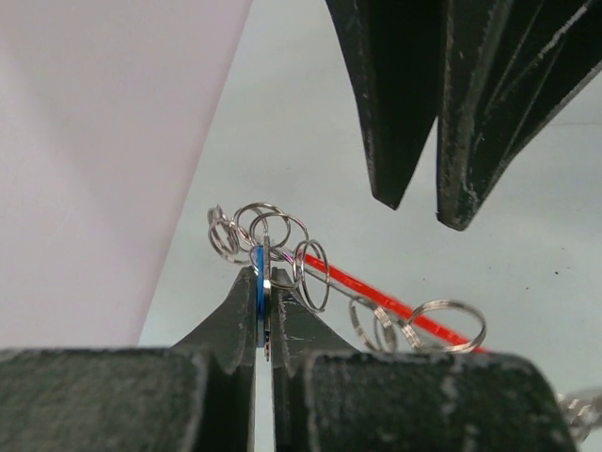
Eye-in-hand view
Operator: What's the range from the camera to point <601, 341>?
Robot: 31.0 cm
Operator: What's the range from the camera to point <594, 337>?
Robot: 31.3 cm
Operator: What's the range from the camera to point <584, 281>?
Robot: 32.7 cm
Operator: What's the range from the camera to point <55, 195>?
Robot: 56.3 cm
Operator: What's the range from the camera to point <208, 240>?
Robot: 63.9 cm
